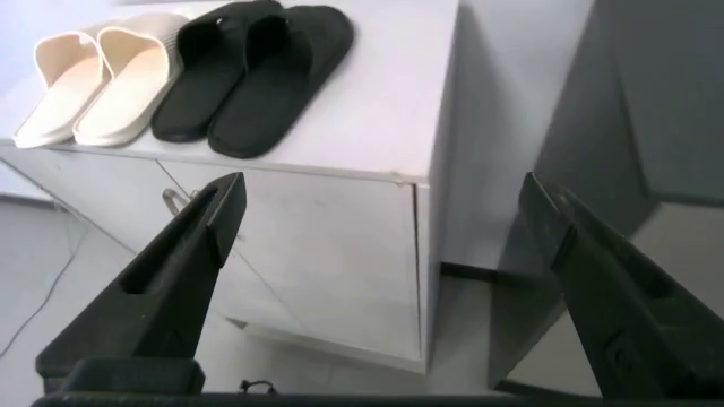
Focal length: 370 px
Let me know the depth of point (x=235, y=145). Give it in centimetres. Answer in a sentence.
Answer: Measured from the camera, point (x=235, y=145) is 37 centimetres away.
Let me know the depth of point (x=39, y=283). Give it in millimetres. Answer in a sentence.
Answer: Seen from the camera, point (x=39, y=283) lies at a depth of 1173 millimetres.
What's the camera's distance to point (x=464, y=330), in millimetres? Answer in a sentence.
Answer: Along the camera's viewing axis, point (x=464, y=330) is 962 millimetres out.
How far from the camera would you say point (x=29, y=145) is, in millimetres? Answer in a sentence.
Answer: Point (x=29, y=145) sits 462 millimetres from the camera.
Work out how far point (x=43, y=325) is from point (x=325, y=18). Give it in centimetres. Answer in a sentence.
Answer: Going straight from point (x=43, y=325) to point (x=325, y=18) covers 128 centimetres.
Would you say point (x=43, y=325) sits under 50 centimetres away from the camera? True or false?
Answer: false
